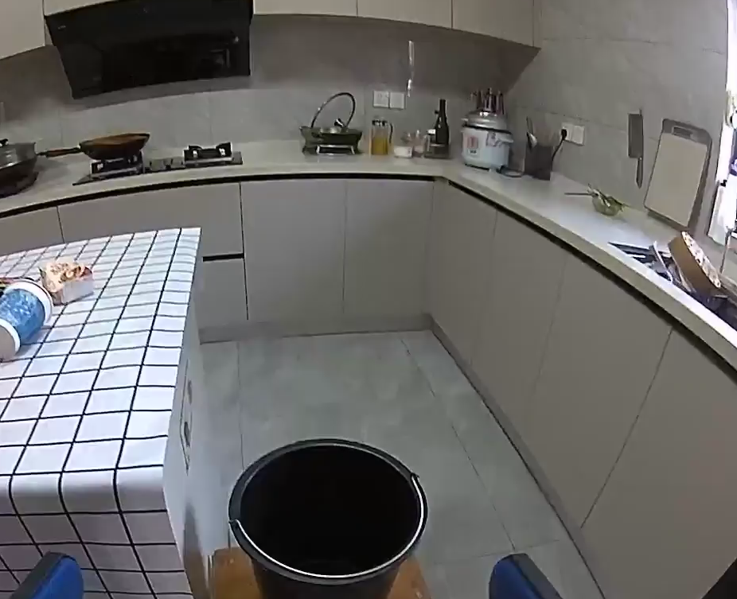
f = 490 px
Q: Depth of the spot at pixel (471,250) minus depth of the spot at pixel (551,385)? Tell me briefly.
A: 48 centimeters, approximately.
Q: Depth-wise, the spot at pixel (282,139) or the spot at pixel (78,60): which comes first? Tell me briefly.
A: The spot at pixel (78,60), I think.
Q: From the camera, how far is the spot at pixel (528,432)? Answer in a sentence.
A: It's about 157 centimeters away.
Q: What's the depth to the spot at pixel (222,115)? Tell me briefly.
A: Somewhere near 230 centimeters.
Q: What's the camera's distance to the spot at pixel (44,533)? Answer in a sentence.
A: It's 30 centimeters away.
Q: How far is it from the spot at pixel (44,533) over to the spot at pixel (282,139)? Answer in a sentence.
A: It comes to 237 centimeters.
